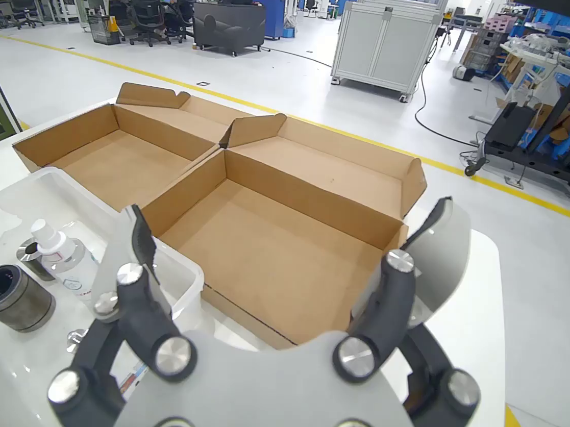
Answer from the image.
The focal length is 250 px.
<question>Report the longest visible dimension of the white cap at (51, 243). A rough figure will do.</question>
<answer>~4 cm</answer>
